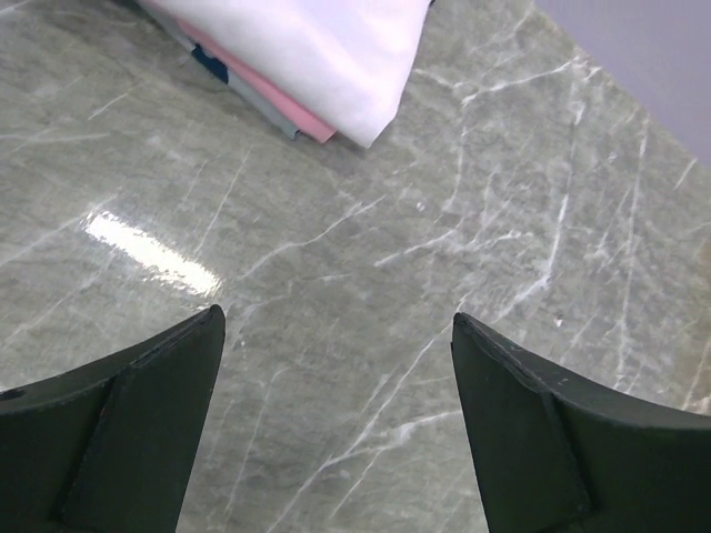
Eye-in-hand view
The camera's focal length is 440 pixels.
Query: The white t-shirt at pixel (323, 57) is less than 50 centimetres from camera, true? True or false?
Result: true
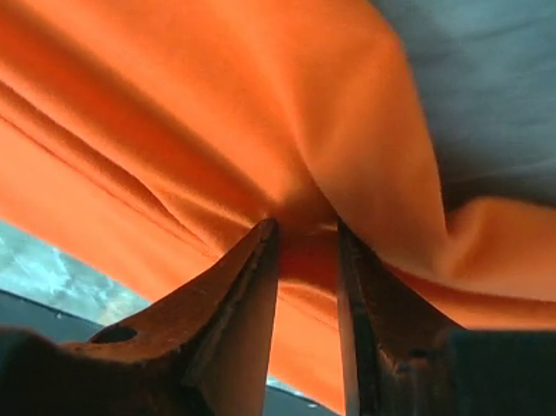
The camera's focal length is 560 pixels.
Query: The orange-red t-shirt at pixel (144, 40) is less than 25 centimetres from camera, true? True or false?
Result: true
